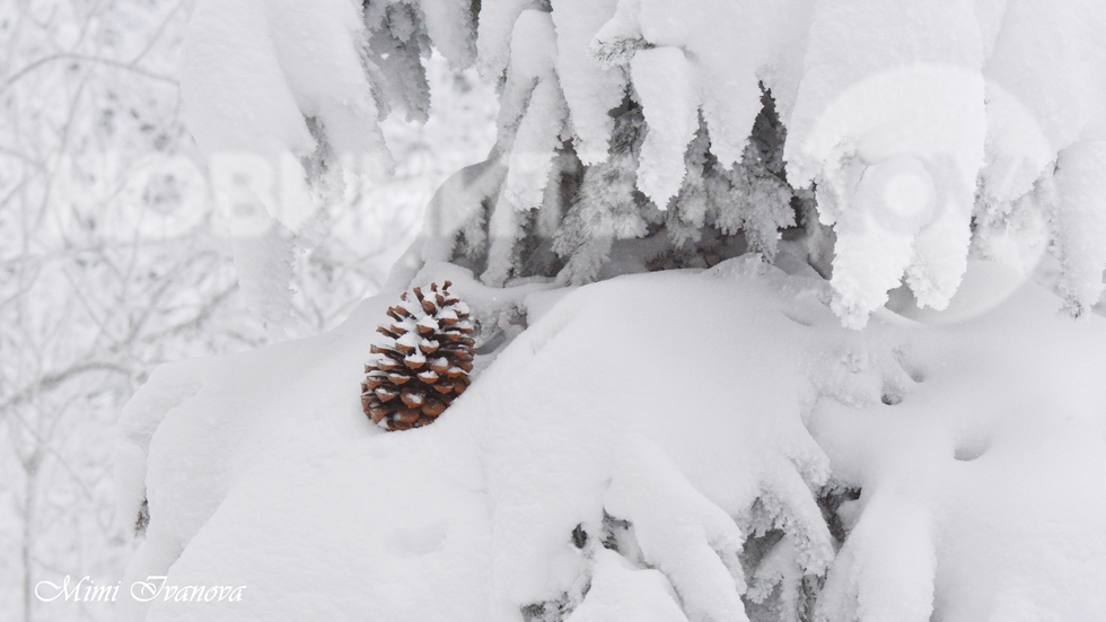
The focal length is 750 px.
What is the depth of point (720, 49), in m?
0.379
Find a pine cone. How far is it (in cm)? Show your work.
Position in the image: (419, 360)
Endpoints: (387, 428), (451, 283)
Apparent size = √((451 − 387)² + (428 − 283)²) = 158 px
True size ≈ 10.0 cm
Distance = focal length × true size ÷ apparent size = 750 × 10.0 ÷ 158 = 47.5 cm
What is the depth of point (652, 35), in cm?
37.8
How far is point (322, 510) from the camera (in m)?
0.406
